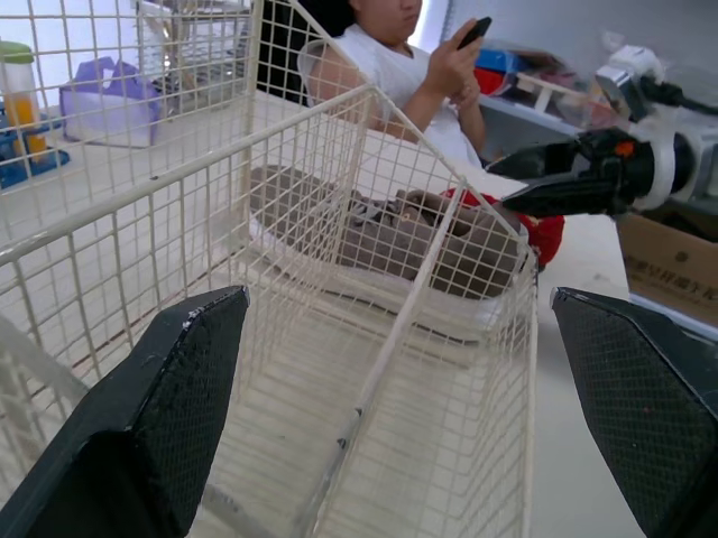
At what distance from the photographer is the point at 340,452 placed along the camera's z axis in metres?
0.11

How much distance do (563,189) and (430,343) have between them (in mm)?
154

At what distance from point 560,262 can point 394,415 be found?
1.094 ft

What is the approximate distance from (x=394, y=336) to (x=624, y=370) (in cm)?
9.5

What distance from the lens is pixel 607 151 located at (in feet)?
1.04

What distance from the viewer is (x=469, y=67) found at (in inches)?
36.94

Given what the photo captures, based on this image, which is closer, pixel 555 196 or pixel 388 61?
pixel 555 196

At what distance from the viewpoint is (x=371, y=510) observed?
0.24m

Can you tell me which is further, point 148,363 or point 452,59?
point 452,59

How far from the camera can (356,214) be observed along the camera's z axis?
0.36 m

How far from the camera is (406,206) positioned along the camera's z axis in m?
0.33

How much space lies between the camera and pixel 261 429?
266 millimetres

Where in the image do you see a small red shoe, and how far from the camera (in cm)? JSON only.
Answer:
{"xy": [546, 232], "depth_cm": 47.0}

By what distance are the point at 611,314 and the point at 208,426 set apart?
7.4 cm

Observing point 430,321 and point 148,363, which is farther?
point 430,321

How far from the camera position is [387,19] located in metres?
0.94

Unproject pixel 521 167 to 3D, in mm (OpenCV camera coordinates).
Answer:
(137, -86, 376)

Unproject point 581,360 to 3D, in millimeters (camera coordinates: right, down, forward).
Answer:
(44, 19, 88)
